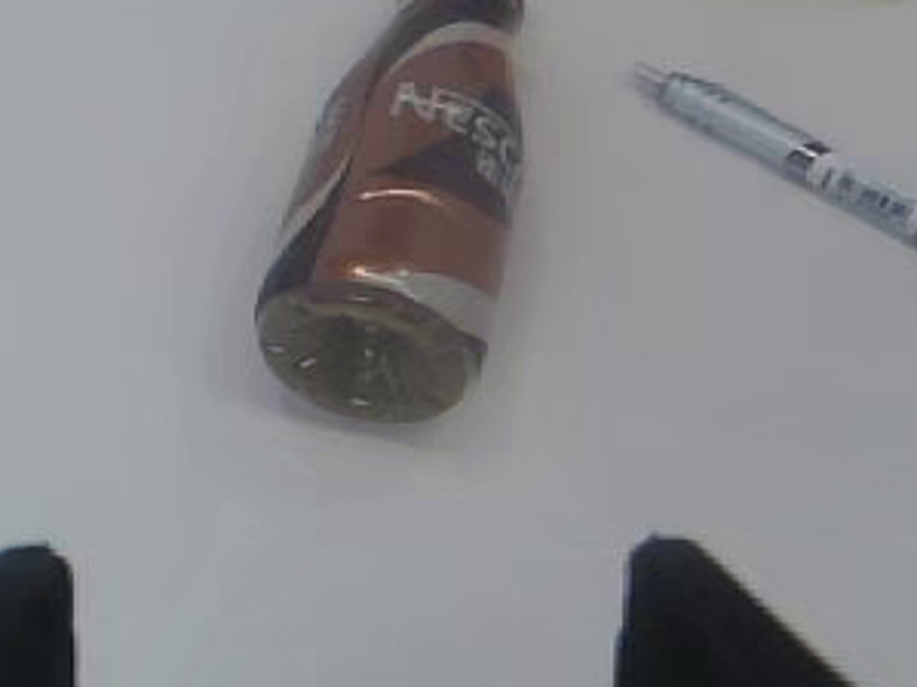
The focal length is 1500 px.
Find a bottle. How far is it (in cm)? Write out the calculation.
Pixel: (372, 311)
Endpoints: (316, 126), (514, 192)
Apparent span = sqrt((514 - 316)^2 + (192 - 126)^2) = 209 px
Real span ≈ 5.4 cm
Depth = focal length * real span / apparent span = 1500 * 5.4 / 209 = 38.8 cm
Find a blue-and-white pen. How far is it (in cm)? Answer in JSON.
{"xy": [706, 105], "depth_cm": 44.8}
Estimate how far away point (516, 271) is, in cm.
42.2
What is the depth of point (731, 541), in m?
0.375
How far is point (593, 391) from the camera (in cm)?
40.0
